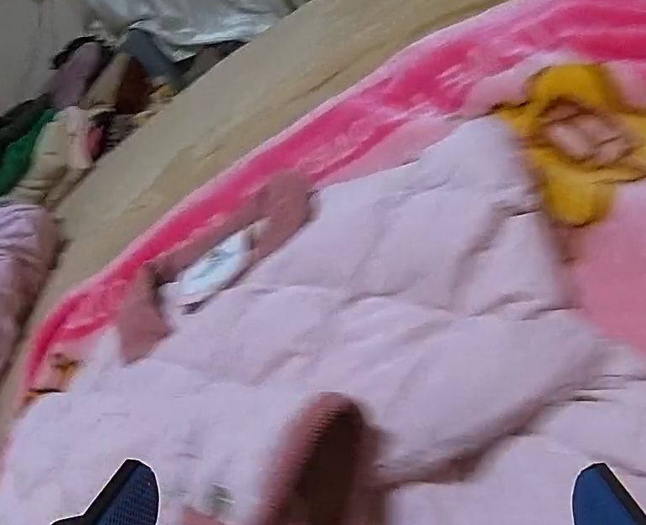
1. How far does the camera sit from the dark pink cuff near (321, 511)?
Depth: 19.7 cm.
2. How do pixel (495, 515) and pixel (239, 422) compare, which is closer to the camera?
It looks like pixel (495, 515) is nearer.
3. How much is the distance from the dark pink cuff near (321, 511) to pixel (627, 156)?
Straight line: 27.8 cm.
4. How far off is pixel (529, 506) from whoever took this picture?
Around 16.6 cm.
